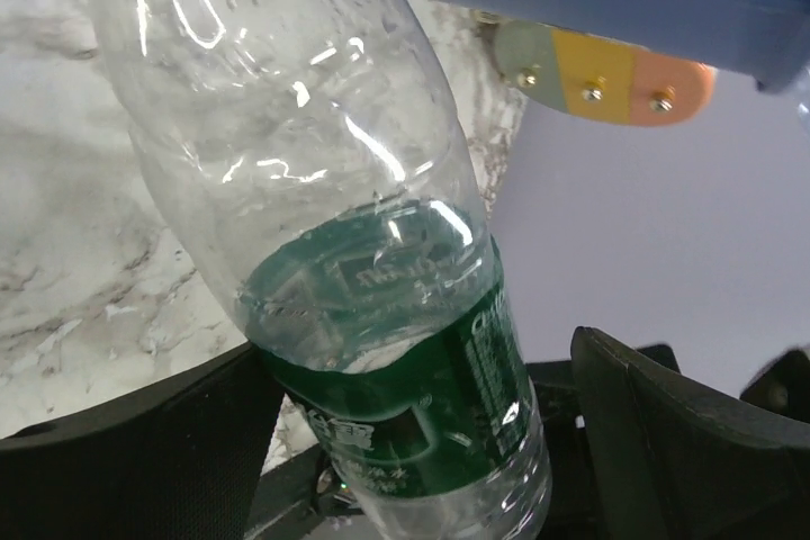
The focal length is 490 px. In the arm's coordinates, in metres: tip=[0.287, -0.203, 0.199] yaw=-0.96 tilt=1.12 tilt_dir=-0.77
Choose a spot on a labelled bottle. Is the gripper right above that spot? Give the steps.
Labelled bottle: pixel (385, 349)
Going straight down, the gripper lands at: (47, 197)
Gap right in the picture ≈ -0.036 m (measured parallel to the ground, though from here the point appears right of the landing spot)
Gap up in the picture ≈ 0.035 m (measured parallel to the ground, though from here the point appears below the landing spot)
Picture right, in the arm's axes = (cos(yaw), sin(yaw)) = (cos(-0.96), sin(-0.96)) = (0.574, -0.819)
Picture up, in the arm's axes = (-sin(yaw), cos(yaw)) = (0.819, 0.574)
Move = gap right × picture right + gap up × picture up = -0.036 × (0.574, -0.819) + 0.035 × (0.819, 0.574) = (0.008, 0.050) m
Target = tip + move = (0.287, -0.203) + (0.008, 0.050) = (0.295, -0.153) m
Length of the move = √(0.008² + 0.050²) = 0.051 m
Lined up (within 0.02 m)? 0.051 ≥ 0.02, so no
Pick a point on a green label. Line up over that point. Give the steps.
Green label: pixel (419, 422)
Going straight down, the gripper lands at: (47, 197)
Gap right in the picture ≈ -0.037 m (measured parallel to the ground, though from here the point appears right of the landing spot)
Gap up in the picture ≈ 0.015 m (measured parallel to the ground, though from here the point appears below the landing spot)
Picture right, in the arm's axes = (cos(yaw), sin(yaw)) = (cos(-0.96), sin(-0.96)) = (0.574, -0.819)
Picture up, in the arm's axes = (-sin(yaw), cos(yaw)) = (0.819, 0.574)
Move = gap right × picture right + gap up × picture up = -0.037 × (0.574, -0.819) + 0.015 × (0.819, 0.574) = (-0.009, 0.039) m
Target = tip + move = (0.287, -0.203) + (-0.009, 0.039) = (0.278, -0.164) m
Length of the move = √((-0.009)² + 0.039²) = 0.040 m
Lined up already (within 0.02 m)? 0.040 ≥ 0.02, so no
